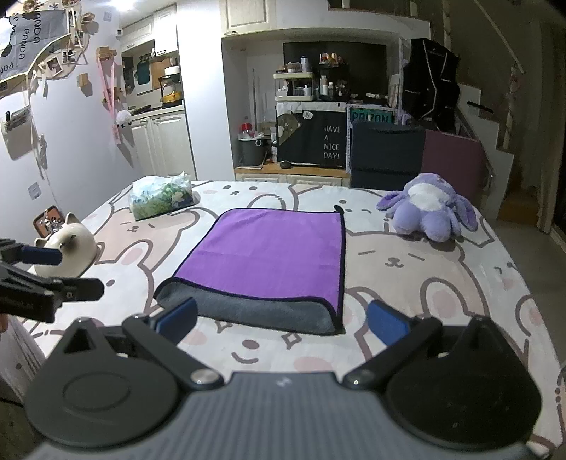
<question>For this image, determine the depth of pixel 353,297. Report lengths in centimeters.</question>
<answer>Seen from the camera, pixel 353,297 lies at a depth of 40.1cm.</answer>
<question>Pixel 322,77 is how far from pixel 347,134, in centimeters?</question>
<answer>The distance separating pixel 347,134 and pixel 322,77 is roughly 53.6cm.</answer>
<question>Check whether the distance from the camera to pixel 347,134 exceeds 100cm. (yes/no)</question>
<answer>Yes</answer>
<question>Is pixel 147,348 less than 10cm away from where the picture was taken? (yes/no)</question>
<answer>Yes</answer>
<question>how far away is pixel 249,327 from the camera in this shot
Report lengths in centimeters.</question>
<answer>Pixel 249,327 is at a depth of 36.4cm.</answer>
